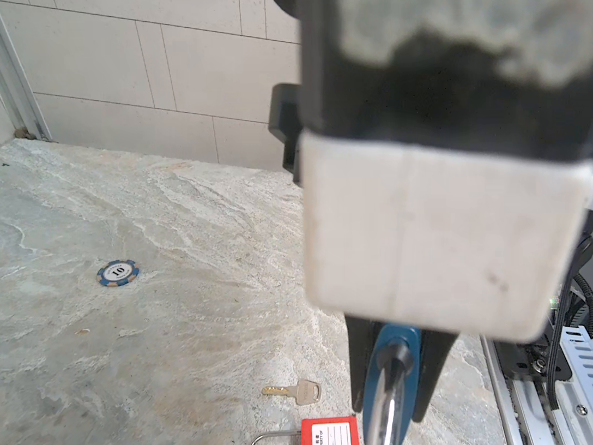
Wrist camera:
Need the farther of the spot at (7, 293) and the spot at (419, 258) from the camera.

the spot at (7, 293)

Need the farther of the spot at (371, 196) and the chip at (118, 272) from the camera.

the chip at (118, 272)

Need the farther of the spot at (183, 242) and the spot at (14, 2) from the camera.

the spot at (14, 2)

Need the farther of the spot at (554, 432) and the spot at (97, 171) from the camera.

the spot at (97, 171)

